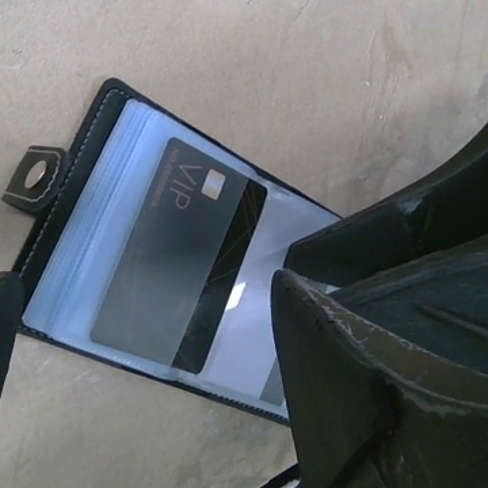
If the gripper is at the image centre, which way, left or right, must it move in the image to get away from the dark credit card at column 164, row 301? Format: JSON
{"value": "right"}

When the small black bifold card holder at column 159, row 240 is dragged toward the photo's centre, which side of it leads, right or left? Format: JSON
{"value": "right"}

